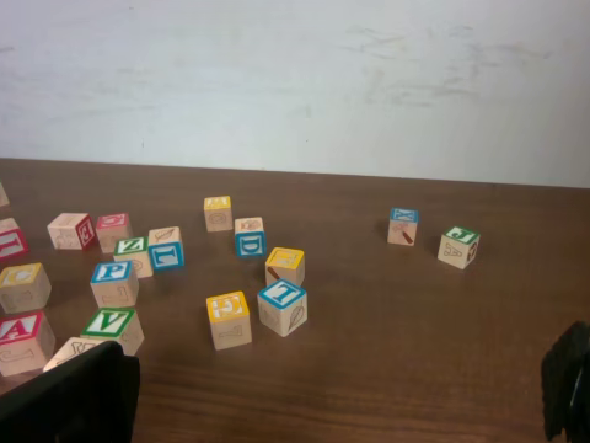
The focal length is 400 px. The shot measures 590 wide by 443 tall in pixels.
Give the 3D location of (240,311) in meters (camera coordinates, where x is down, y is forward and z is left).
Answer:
(0.072, 0.321, 0.043)

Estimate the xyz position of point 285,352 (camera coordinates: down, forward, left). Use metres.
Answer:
(0.106, 0.324, 0.007)

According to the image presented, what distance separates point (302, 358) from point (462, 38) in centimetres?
45.3

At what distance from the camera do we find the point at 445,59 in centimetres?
52.5

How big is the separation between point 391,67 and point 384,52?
0.02 m

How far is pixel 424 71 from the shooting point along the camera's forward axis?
53.7cm

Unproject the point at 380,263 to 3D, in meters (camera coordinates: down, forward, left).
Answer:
(0.046, 0.425, -0.093)

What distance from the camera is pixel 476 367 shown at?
304 mm

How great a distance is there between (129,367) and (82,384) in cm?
1.8

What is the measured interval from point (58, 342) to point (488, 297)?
38.4 centimetres

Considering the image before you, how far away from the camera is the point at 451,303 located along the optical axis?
0.37 meters

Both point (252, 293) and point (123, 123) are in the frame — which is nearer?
point (252, 293)

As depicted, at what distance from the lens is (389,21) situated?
20.28 inches

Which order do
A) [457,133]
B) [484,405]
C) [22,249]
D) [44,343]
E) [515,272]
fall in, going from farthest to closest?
1. [457,133]
2. [22,249]
3. [515,272]
4. [44,343]
5. [484,405]

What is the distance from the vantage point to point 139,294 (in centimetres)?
39.1

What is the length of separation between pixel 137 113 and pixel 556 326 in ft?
2.04

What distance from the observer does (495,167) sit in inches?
23.11

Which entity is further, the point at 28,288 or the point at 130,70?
the point at 130,70

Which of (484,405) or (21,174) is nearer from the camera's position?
(484,405)

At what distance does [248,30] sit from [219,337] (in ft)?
1.38

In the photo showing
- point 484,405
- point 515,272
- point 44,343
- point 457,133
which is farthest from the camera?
point 457,133

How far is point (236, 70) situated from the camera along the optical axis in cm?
58.0

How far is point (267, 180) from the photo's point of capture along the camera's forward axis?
61.6cm
